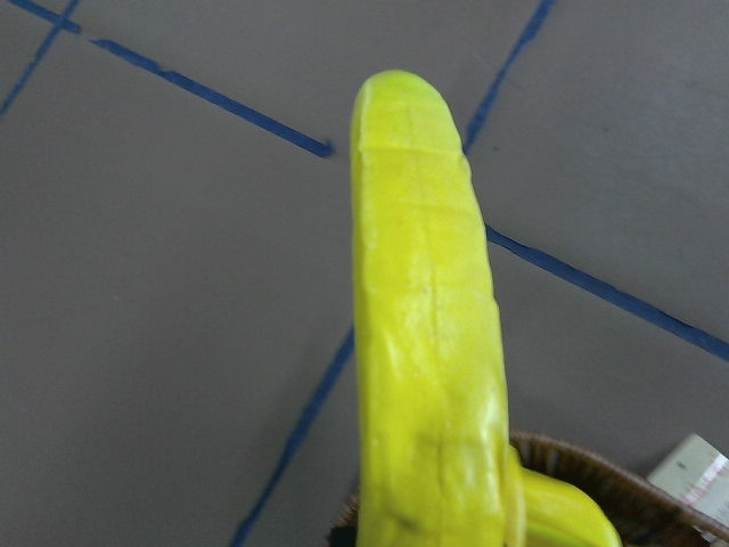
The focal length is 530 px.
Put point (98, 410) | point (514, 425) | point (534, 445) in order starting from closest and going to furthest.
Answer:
point (534, 445) < point (514, 425) < point (98, 410)

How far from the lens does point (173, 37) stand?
45.9 cm

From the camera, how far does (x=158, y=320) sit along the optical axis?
405 millimetres

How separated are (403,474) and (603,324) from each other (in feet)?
0.871

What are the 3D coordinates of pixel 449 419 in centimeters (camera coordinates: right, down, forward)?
(1.8, 3.2, 11.5)

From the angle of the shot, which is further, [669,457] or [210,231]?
[210,231]

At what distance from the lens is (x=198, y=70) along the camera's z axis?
0.446 m

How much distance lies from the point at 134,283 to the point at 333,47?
0.804 ft

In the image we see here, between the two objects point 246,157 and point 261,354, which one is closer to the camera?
point 261,354

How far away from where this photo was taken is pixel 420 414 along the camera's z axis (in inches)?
4.52

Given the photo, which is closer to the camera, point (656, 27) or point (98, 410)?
point (656, 27)

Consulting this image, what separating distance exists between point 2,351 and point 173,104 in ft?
0.813

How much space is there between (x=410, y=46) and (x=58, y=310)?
351 millimetres

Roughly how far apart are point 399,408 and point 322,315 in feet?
0.865

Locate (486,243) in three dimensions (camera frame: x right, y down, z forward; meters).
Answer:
(0.083, -0.020, 0.361)

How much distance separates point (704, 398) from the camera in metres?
0.313

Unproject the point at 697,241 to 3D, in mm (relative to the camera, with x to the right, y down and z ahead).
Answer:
(210, -19, 332)

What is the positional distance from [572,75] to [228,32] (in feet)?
0.922

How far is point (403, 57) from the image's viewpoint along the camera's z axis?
40.5 centimetres

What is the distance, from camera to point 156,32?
465 millimetres

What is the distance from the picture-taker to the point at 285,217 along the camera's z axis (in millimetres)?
399

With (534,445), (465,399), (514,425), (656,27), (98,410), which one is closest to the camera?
(465,399)

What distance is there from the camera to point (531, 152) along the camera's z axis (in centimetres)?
36.8
